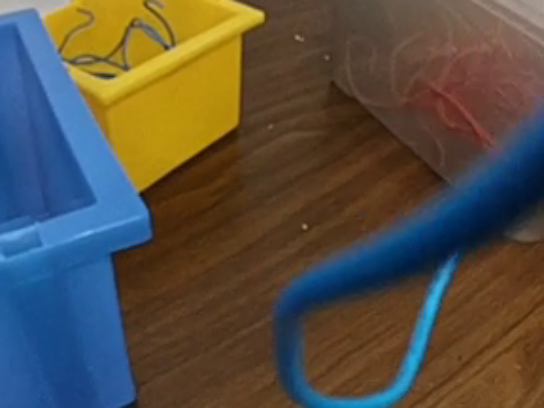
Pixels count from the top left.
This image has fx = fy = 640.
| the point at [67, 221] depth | 168 mm |
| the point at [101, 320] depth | 201 mm |
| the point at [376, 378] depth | 264 mm |
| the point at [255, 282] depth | 304 mm |
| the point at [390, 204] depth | 350 mm |
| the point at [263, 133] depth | 393 mm |
